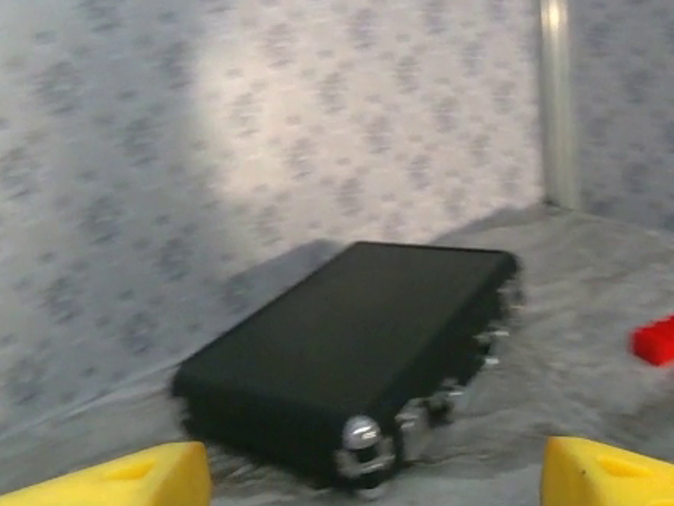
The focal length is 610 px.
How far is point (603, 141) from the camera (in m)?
0.893
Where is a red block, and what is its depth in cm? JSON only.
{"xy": [673, 336], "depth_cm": 51.5}
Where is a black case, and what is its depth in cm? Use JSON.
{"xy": [348, 353], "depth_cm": 47.7}
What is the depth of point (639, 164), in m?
0.860
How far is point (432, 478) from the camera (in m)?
0.435
